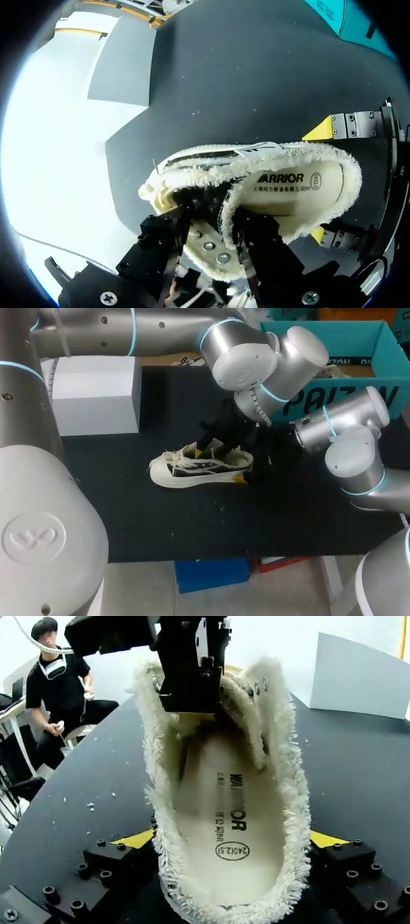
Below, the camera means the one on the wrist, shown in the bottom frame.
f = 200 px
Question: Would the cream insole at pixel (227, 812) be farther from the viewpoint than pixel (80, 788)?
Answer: no

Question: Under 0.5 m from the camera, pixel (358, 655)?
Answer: yes

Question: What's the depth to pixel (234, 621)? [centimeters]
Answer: 113.8 cm

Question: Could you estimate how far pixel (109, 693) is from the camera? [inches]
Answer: 62.9 in

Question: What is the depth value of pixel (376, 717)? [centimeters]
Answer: 28.3 cm

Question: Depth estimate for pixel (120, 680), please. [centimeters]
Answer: 151.8 cm

